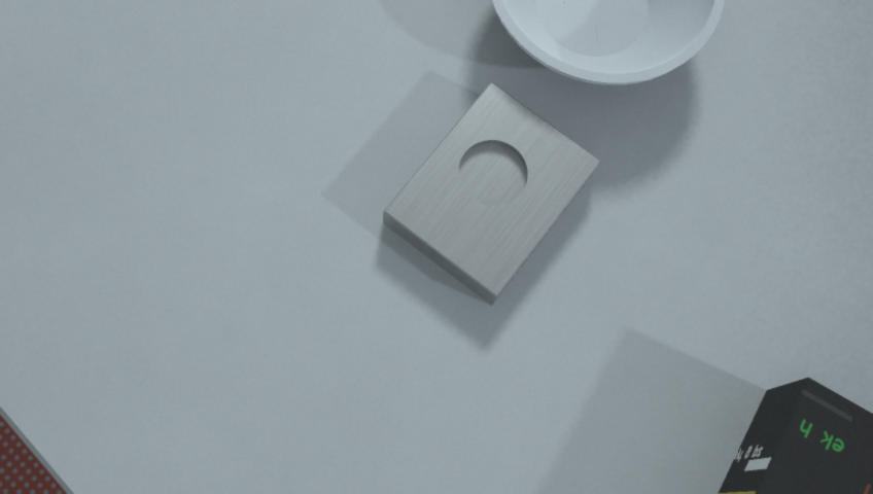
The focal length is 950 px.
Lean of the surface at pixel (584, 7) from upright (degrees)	90
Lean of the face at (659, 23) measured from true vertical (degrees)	49
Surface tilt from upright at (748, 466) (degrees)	0
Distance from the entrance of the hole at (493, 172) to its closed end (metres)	0.003
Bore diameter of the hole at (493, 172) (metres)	0.024
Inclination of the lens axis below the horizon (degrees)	74
